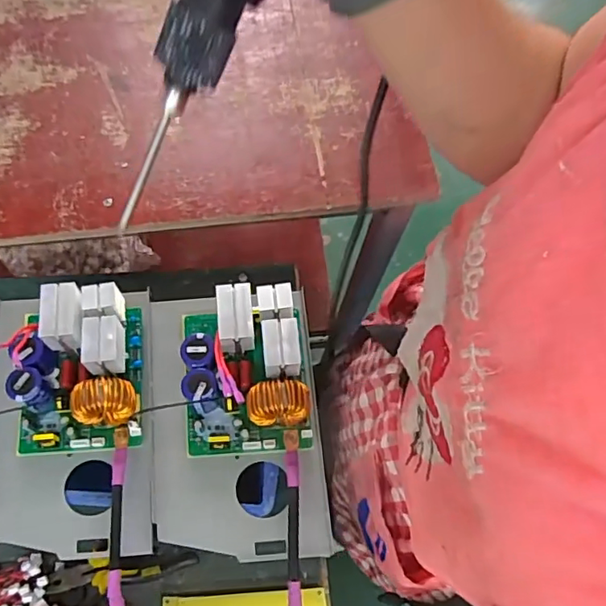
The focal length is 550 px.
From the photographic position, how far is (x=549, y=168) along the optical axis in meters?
0.25

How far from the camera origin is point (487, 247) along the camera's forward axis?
273 millimetres

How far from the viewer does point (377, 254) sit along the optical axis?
2.565ft

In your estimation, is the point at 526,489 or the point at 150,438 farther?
the point at 150,438

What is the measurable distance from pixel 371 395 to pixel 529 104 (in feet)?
0.80

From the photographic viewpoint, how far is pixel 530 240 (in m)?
0.25

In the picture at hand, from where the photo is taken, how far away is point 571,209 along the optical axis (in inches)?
9.28

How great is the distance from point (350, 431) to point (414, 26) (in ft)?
1.08

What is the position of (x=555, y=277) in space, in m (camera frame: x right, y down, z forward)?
(0.098, -0.008, 0.233)

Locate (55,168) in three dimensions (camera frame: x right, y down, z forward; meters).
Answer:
(-0.307, -0.162, 0.682)

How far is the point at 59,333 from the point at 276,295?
0.672 ft

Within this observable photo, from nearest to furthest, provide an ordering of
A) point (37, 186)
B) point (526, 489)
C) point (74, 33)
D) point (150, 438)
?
1. point (526, 489)
2. point (150, 438)
3. point (37, 186)
4. point (74, 33)

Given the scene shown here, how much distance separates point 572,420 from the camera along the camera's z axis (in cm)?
20.9

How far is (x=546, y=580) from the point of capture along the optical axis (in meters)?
0.20

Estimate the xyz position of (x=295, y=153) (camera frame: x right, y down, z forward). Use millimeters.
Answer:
(-13, -179, 716)

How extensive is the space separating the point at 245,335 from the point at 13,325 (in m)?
0.28

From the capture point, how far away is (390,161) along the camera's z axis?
2.200 feet

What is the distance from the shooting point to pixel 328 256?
0.78 metres

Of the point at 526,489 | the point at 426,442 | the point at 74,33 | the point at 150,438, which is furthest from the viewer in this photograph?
the point at 74,33

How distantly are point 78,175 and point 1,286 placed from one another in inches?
6.76

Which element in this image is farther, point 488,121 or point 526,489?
point 488,121

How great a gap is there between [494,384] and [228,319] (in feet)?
1.01

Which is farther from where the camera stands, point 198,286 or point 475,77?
point 198,286
